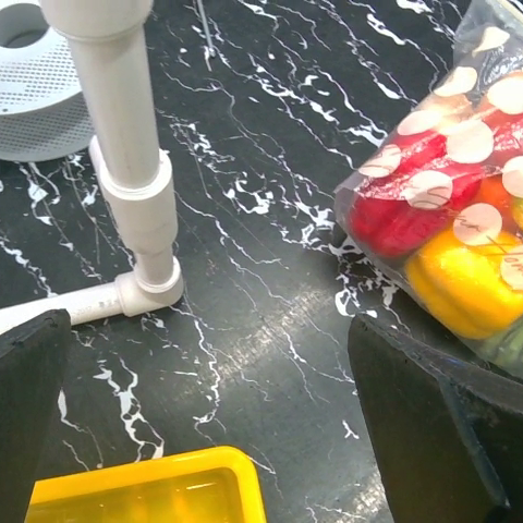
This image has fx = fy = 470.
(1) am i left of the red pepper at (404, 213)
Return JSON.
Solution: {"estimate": true}
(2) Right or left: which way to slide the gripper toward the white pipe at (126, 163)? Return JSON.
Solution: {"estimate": "left"}
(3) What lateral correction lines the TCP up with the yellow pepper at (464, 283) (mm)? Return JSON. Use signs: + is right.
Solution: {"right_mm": 170}
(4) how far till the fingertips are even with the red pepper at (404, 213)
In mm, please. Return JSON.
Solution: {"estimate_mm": 148}
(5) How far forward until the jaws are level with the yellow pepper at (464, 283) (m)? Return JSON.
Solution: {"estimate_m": 0.111}
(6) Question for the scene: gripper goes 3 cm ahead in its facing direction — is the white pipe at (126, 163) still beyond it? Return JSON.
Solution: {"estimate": true}
